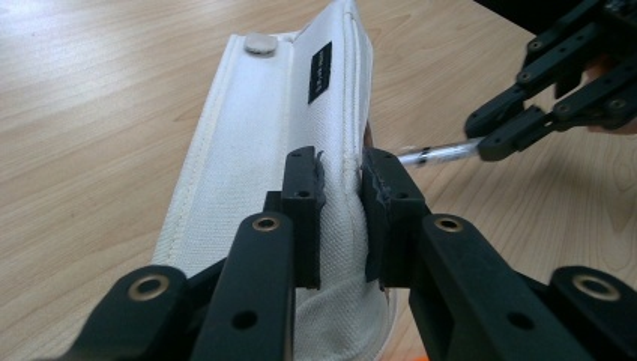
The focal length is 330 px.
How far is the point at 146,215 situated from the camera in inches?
7.10

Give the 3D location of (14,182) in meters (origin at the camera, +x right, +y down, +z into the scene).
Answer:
(-0.165, 0.001, 0.175)

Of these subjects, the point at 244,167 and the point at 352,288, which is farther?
the point at 244,167

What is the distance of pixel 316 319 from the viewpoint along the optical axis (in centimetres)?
9.7

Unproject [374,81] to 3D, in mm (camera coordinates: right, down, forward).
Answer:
(52, -92, 303)

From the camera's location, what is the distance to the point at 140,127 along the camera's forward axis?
0.215 metres

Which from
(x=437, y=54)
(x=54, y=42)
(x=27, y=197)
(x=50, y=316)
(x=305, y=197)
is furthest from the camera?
(x=437, y=54)

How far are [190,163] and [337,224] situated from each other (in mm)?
132

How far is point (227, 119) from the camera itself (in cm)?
22.0

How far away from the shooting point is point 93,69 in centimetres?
23.6

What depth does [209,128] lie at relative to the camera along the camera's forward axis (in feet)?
0.706

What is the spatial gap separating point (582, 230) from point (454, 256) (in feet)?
0.826

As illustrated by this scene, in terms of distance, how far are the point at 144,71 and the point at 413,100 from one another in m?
0.226

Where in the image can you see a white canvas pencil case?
(281, 136)

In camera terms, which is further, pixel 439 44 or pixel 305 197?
pixel 439 44

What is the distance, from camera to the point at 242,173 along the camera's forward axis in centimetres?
19.6

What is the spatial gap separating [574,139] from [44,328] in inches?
16.77

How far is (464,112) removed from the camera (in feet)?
1.004
